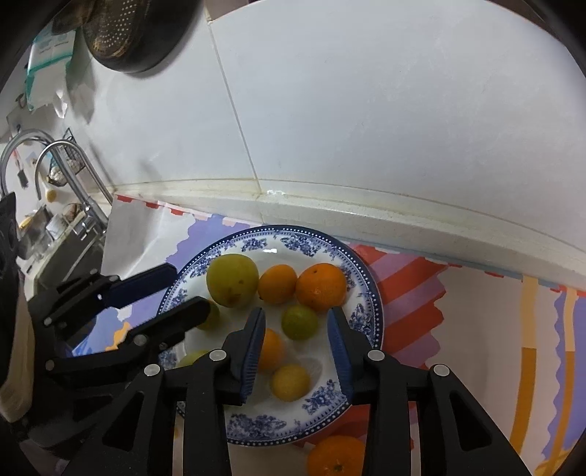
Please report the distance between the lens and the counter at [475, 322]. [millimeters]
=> Approximately 146 mm.
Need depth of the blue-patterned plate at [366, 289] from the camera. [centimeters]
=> Its depth is about 18.2 cm.
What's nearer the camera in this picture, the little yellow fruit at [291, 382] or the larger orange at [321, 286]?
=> The little yellow fruit, it seems.
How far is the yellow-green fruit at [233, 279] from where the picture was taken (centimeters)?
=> I'd estimate 17.9 cm.
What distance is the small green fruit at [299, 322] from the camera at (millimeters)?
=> It's roughly 161 mm from the lens.
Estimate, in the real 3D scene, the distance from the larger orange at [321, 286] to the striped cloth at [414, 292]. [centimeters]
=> It comes to 8.8 cm.
